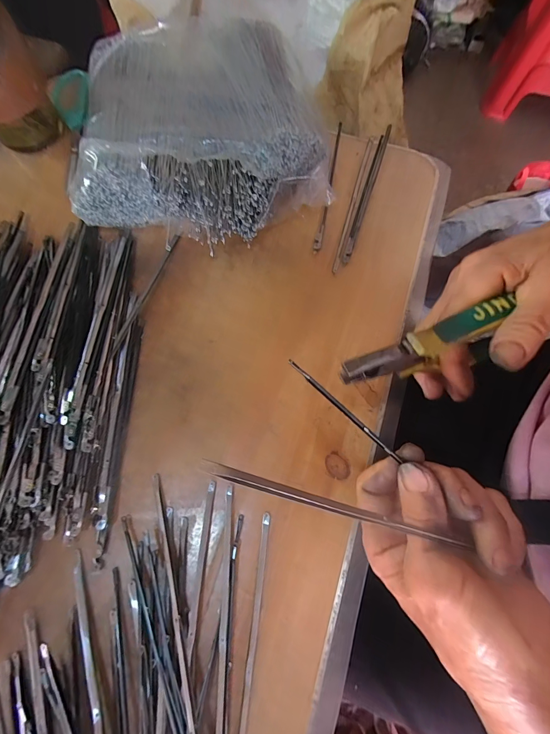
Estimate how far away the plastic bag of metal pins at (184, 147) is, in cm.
30.5
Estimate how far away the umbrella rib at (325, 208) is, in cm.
32.0
